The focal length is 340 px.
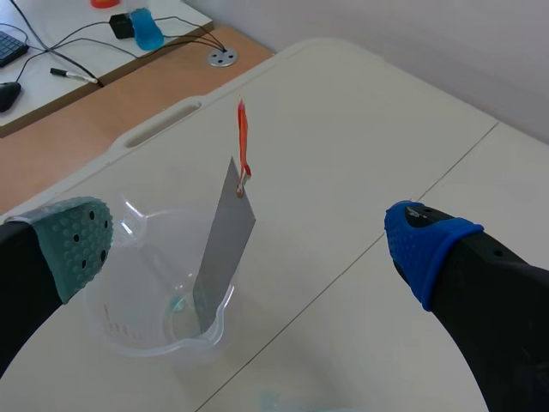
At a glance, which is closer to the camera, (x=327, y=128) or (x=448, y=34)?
(x=327, y=128)

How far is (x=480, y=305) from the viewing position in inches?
2.95

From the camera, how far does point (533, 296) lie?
0.203ft

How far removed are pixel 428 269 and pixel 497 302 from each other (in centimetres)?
2.2

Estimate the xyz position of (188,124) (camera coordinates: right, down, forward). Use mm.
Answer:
(-107, -93, 395)

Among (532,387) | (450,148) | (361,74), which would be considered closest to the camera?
(532,387)

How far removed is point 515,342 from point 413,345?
0.213m

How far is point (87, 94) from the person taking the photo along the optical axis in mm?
768

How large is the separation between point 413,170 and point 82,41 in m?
0.919

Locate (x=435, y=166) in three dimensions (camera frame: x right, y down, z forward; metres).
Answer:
(0.161, -0.038, 0.345)

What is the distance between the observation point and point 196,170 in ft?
1.178

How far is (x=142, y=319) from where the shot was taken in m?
0.274

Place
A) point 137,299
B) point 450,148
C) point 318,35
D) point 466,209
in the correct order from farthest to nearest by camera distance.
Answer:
point 318,35, point 450,148, point 466,209, point 137,299

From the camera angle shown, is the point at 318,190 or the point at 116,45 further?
the point at 116,45

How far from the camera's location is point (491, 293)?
0.235 ft

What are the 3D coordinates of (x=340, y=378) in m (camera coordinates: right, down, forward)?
(0.045, 0.129, 0.246)

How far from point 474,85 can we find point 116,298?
551 mm

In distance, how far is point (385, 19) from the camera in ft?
1.795

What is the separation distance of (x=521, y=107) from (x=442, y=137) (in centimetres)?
21.2

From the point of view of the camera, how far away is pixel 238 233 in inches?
7.14

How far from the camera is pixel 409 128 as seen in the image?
37.5cm

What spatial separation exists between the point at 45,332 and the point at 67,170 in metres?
0.466

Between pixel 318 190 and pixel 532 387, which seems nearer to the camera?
pixel 532 387
